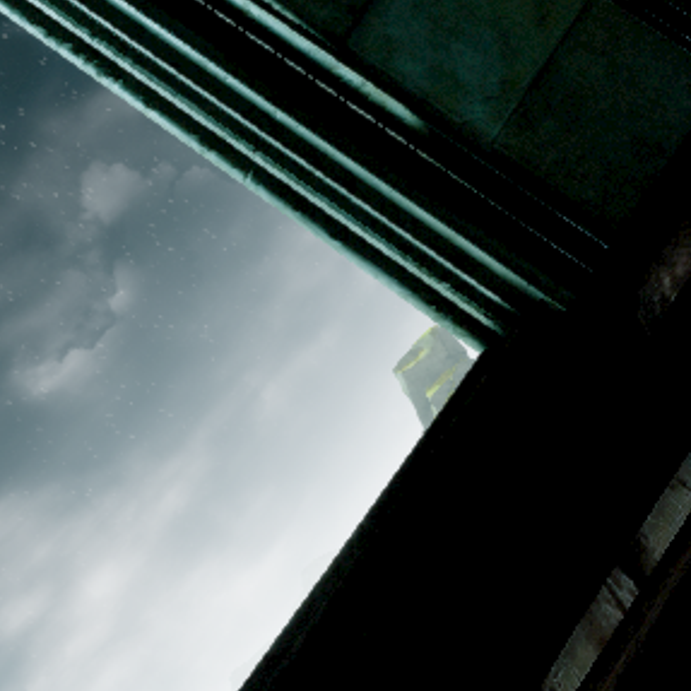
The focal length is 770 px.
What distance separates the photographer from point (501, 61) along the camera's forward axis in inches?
62.4

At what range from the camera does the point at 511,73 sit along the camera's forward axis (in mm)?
1579

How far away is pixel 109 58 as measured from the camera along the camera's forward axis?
2.39m

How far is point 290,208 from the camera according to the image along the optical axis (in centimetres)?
226

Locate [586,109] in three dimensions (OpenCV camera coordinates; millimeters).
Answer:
(511, -505, 1534)

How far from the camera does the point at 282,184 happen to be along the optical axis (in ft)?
7.40

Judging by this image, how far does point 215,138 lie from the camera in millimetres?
2308

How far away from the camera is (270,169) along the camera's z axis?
7.39 feet

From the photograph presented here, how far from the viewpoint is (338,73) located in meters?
1.86

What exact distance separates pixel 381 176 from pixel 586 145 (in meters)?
0.65

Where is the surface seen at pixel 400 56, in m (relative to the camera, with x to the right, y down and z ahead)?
(0.13, -0.64, 1.66)

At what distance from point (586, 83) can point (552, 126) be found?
12 centimetres

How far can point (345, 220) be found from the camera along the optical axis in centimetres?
218

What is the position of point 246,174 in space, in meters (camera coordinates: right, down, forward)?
(-0.26, -0.50, 2.29)
